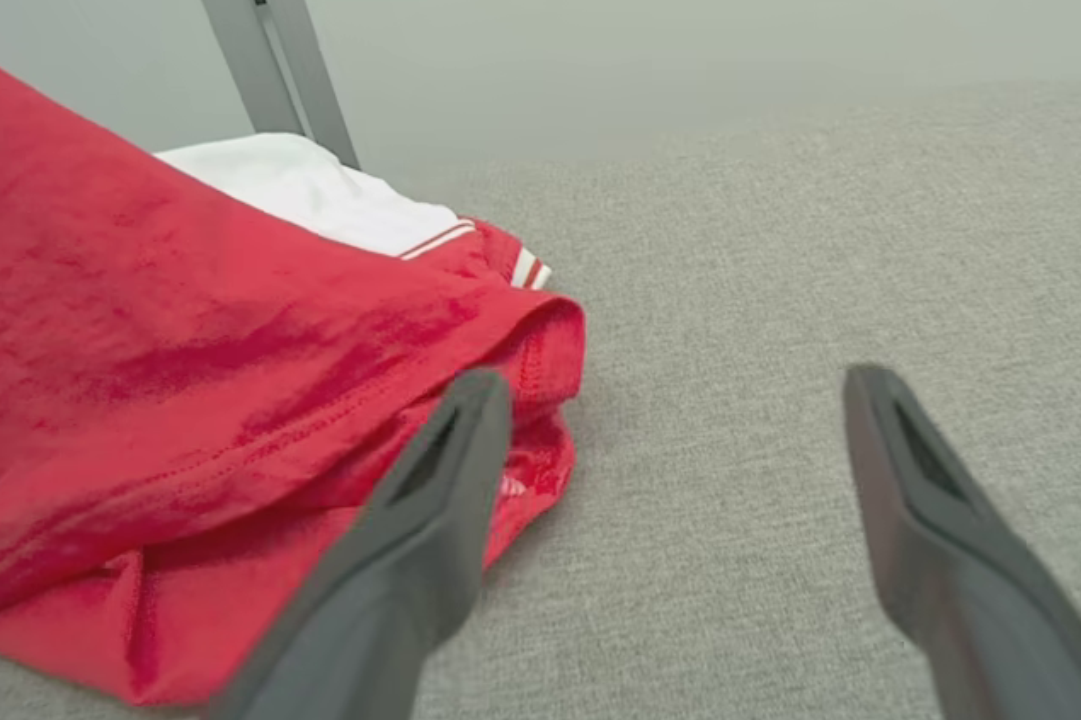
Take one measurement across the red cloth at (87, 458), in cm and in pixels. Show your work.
Real span ≈ 13.4 cm
Endpoints: (37, 668), (159, 161)
Span in pixels = √((159 - 37)² + (668 - 161)²) = 521 px
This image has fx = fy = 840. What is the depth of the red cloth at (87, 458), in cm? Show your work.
Distance = focal length · real span / span in pixels = 840 · 13.4 / 521 = 21.6 cm
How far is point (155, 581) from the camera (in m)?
0.220
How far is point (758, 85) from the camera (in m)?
0.769
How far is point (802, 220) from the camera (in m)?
0.354
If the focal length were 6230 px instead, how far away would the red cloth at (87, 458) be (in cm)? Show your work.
Distance = focal length · real span / span in pixels = 6230 · 13.4 / 521 = 160.2 cm
